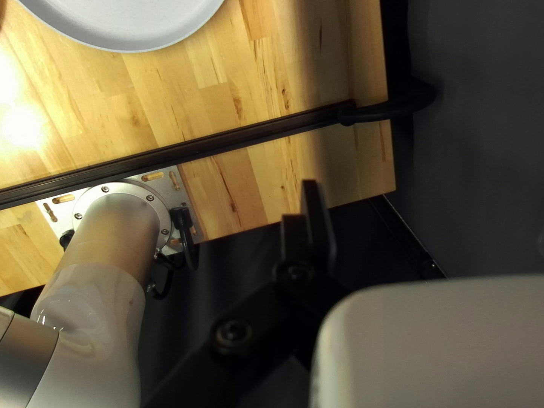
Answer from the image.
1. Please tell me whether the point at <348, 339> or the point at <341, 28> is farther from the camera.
point at <341, 28>
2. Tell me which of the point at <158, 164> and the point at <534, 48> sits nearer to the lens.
point at <534, 48>
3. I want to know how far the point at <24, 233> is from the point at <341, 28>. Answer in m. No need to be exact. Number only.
0.48
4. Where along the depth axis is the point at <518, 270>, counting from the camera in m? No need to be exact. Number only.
0.48
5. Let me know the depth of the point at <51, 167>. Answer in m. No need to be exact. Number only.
0.50
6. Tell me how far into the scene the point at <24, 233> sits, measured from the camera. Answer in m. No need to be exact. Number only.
0.54
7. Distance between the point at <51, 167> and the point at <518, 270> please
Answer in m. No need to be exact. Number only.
0.58
